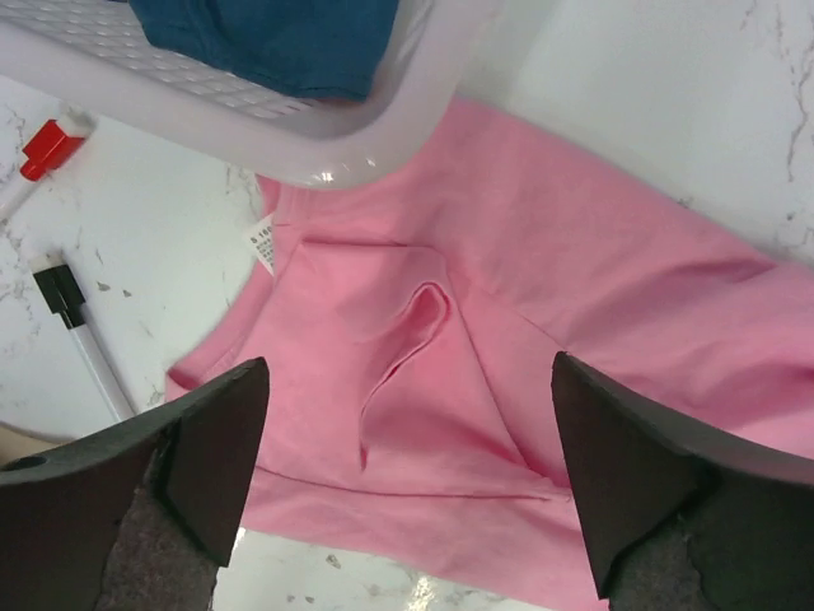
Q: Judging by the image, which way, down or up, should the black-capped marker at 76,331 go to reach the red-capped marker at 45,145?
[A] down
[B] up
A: B
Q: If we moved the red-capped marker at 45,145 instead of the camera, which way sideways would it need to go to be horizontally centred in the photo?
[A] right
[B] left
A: A
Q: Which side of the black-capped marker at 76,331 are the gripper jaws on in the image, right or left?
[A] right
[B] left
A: A
